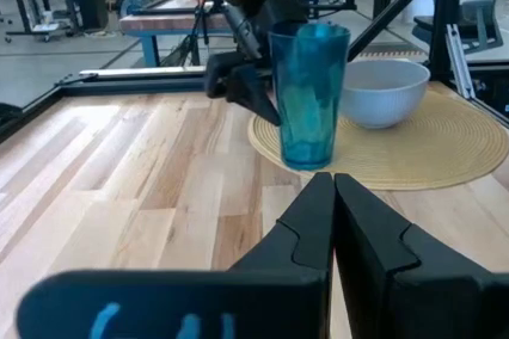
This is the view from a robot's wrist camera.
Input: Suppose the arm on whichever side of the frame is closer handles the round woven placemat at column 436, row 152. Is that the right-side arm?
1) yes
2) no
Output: 1
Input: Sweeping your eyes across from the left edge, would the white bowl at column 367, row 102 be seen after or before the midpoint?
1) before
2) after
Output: 2
